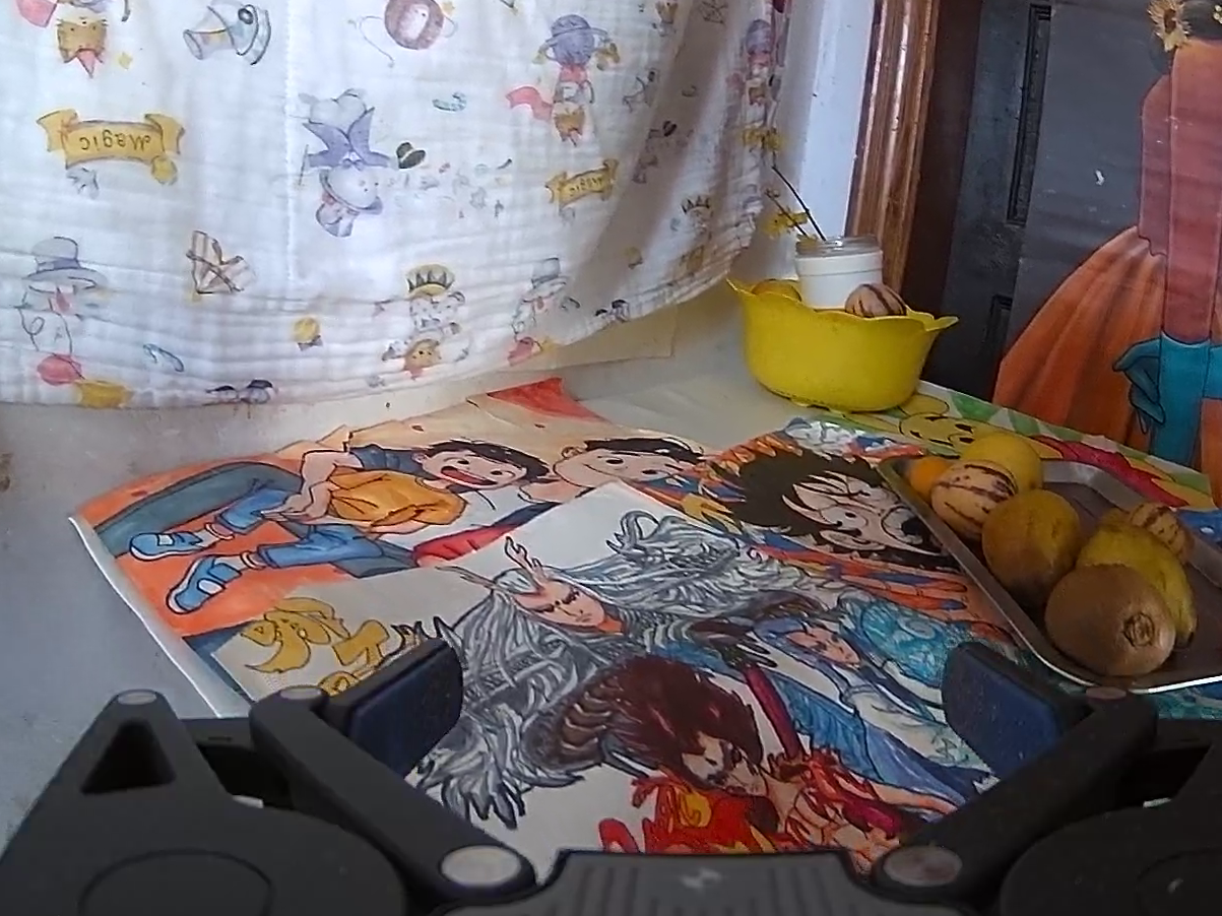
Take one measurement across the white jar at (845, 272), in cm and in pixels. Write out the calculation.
True span ≈ 7.9 cm
Edge pixels: (796, 272), (882, 272)
Apparent span = 882 - 796 = 86 px
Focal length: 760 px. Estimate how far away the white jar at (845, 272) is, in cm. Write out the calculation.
Depth = focal length · true span / apparent span = 760 · 7.9 / 86 = 69.8 cm
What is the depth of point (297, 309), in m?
0.333
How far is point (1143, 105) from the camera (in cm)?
80.4
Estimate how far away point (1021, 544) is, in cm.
35.0
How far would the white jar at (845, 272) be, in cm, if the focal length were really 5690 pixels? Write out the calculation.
Depth = focal length · true span / apparent span = 5690 · 7.9 / 86 = 522.7 cm
